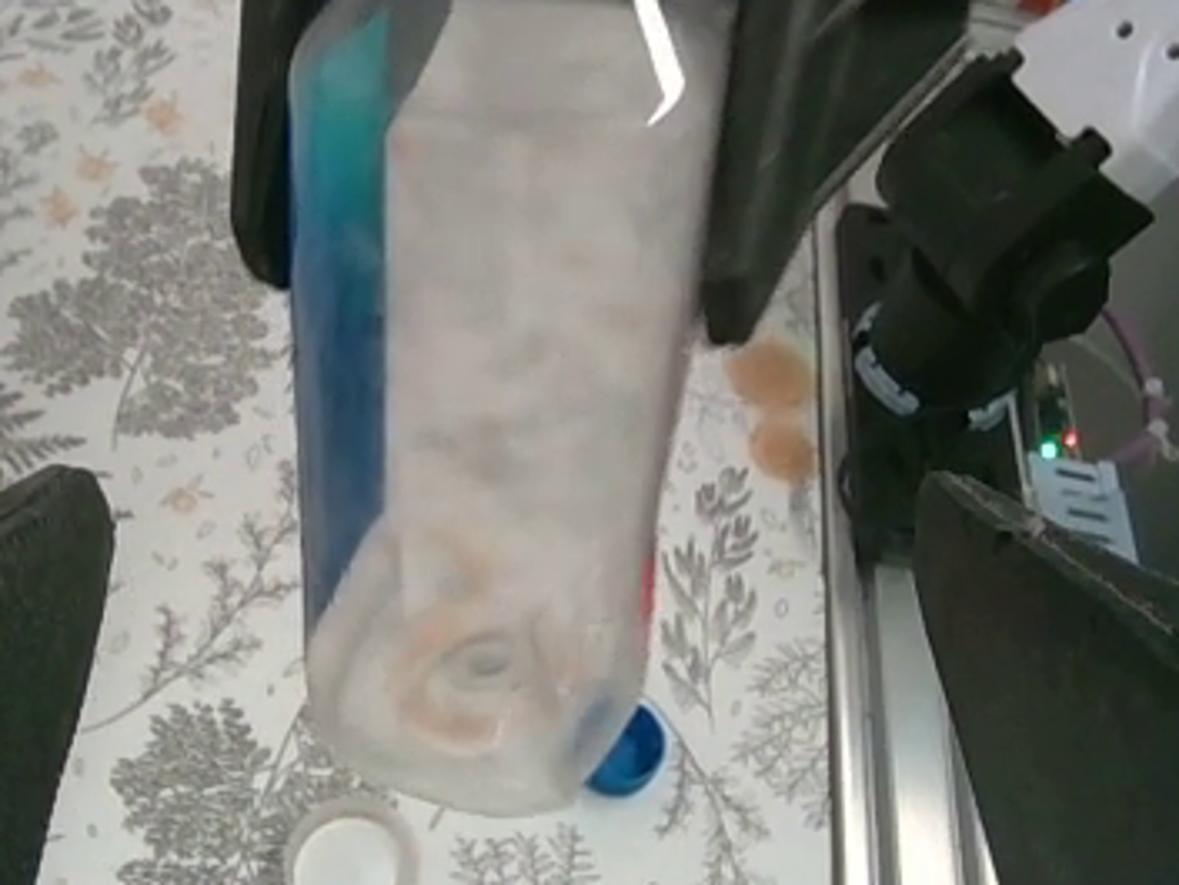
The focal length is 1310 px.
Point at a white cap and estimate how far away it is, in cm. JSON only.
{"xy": [349, 849], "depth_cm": 40.7}
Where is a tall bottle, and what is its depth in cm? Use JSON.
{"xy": [512, 78], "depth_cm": 14.6}
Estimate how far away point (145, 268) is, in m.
0.550
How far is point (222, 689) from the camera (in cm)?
43.5
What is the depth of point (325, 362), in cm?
17.1
